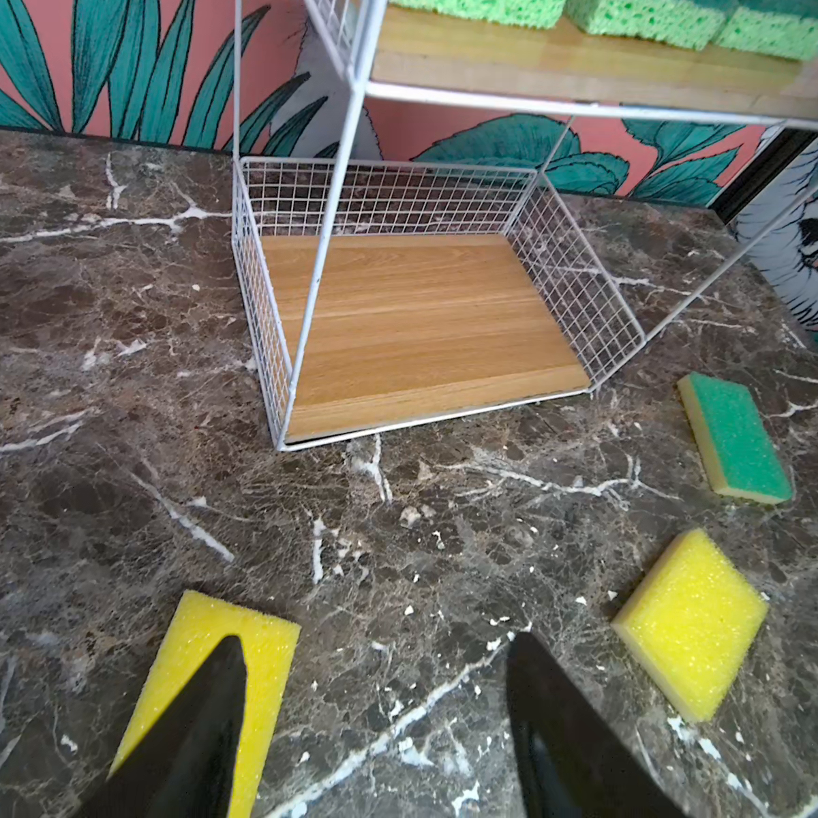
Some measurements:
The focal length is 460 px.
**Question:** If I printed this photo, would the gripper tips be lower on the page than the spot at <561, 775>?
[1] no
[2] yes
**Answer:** [1] no

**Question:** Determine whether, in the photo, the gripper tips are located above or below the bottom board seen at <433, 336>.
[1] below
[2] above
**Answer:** [1] below

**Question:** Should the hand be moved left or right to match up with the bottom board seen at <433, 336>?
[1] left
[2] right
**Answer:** [2] right

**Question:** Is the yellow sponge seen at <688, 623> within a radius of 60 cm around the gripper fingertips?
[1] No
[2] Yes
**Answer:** [2] Yes

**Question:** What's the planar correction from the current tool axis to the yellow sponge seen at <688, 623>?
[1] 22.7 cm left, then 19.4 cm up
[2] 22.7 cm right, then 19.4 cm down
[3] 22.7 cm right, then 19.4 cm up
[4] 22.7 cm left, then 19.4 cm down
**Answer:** [2] 22.7 cm right, then 19.4 cm down

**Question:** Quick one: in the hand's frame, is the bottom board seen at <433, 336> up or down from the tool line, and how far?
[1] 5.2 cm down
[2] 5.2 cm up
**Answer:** [1] 5.2 cm down

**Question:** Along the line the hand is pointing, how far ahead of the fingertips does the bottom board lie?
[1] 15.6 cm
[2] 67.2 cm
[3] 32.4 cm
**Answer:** [3] 32.4 cm

